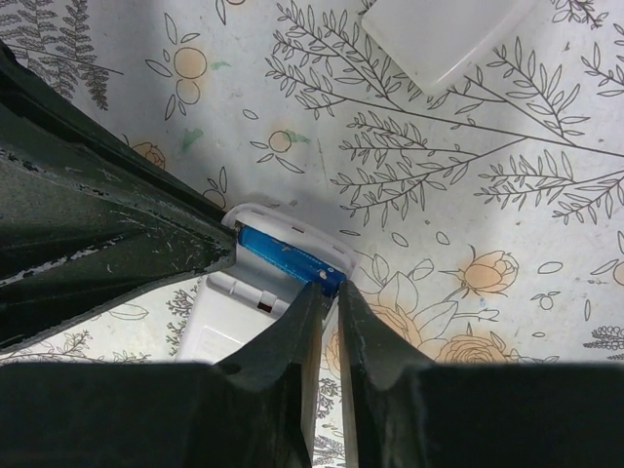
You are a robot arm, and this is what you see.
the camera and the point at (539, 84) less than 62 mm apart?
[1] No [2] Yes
[1] No
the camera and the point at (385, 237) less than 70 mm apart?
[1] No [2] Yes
[1] No
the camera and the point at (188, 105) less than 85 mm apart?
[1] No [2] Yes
[1] No
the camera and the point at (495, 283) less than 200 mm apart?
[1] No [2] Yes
[2] Yes
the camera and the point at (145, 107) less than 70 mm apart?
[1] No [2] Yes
[1] No
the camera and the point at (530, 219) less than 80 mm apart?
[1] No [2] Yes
[1] No
